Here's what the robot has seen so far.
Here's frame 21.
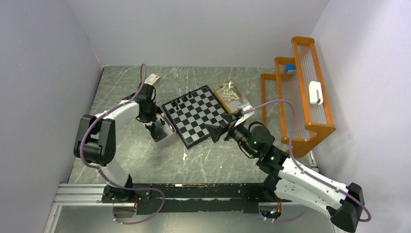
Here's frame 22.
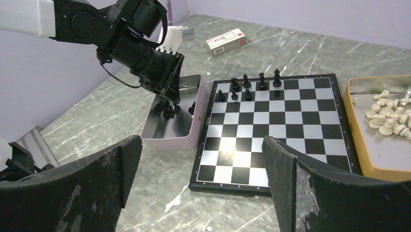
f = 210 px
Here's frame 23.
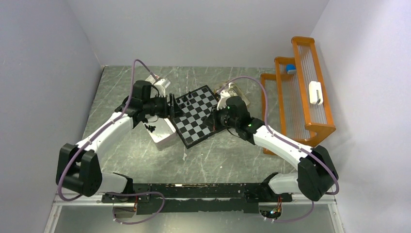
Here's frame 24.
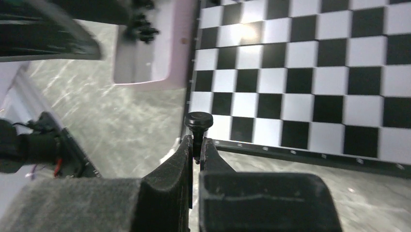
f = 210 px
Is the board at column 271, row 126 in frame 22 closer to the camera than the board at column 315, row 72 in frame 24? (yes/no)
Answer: No.
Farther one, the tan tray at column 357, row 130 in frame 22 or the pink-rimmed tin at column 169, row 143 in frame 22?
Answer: The pink-rimmed tin.
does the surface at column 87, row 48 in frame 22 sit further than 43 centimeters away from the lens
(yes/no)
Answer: Yes.
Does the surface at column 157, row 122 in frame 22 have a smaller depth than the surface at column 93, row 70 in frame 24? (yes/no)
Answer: No.
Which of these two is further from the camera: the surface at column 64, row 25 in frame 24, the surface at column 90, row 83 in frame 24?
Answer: The surface at column 90, row 83 in frame 24.
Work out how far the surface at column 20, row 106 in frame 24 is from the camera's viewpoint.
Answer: Around 54.7 centimeters.
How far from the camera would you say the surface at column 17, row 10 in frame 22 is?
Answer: Around 25.7 centimeters.
